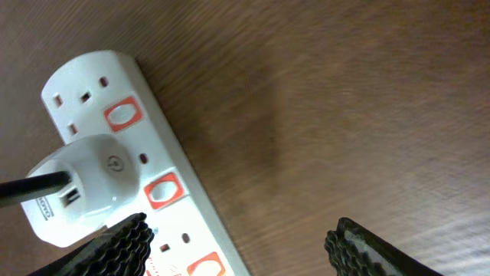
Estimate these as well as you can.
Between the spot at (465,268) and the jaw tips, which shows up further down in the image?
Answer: the spot at (465,268)
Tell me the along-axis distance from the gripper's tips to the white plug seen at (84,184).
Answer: 2.9 cm
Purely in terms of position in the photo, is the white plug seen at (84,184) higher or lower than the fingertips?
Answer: higher
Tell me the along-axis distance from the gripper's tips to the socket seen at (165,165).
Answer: 5.9 cm
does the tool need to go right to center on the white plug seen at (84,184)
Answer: nope
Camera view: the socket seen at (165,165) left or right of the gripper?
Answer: left
